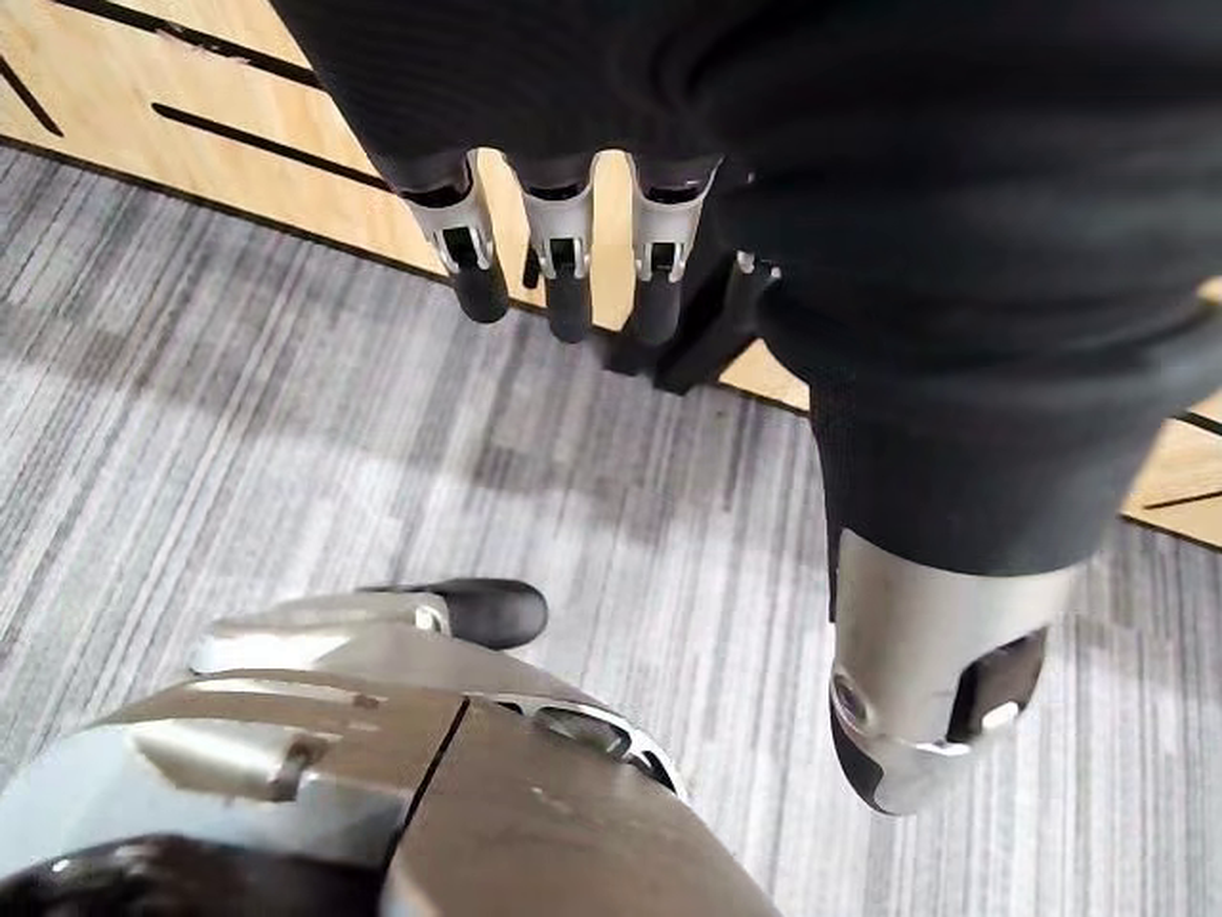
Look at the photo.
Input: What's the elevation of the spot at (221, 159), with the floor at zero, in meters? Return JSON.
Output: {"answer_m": 0.153}
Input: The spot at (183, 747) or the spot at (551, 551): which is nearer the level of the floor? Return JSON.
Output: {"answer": "spot at (551, 551)"}
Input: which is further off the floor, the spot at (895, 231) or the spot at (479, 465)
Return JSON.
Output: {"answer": "spot at (895, 231)"}
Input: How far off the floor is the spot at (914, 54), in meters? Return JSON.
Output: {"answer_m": 0.616}
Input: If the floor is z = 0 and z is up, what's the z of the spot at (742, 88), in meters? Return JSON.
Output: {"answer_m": 0.605}
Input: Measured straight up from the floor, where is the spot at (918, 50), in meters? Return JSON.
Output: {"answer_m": 0.617}
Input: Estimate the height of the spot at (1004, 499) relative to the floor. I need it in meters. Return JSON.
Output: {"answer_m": 0.592}
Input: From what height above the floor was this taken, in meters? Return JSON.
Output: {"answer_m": 0.643}
